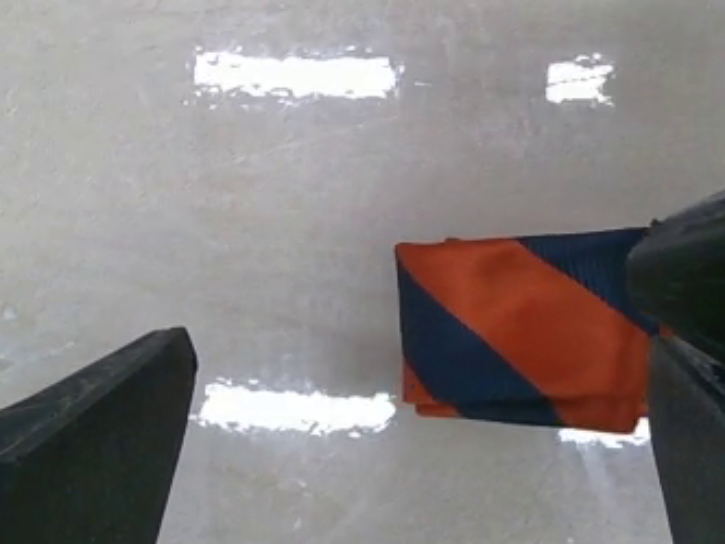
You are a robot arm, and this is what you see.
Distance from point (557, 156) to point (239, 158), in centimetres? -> 8.3 cm
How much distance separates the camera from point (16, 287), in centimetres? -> 24.2 cm
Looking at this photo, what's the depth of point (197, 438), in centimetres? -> 23.7 cm
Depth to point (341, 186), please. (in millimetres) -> 223 mm
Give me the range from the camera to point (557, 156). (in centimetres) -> 21.2 cm
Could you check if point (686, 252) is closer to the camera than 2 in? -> No
